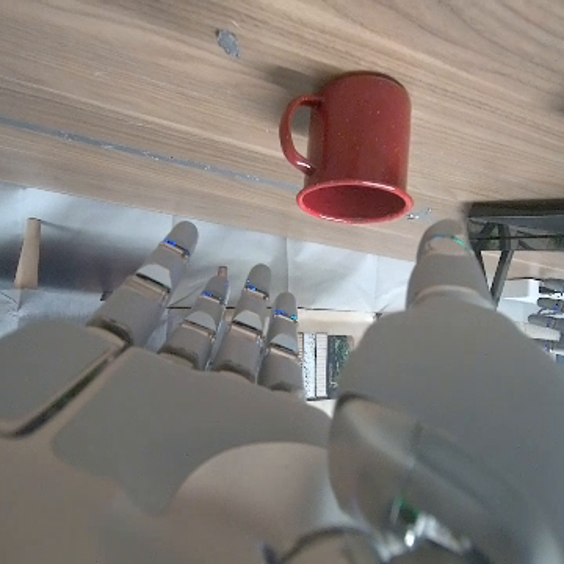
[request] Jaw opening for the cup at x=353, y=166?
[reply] 3.6 inches.
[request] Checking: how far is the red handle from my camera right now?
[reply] 10.3 inches.
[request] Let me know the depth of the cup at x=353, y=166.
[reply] 9.5 inches.
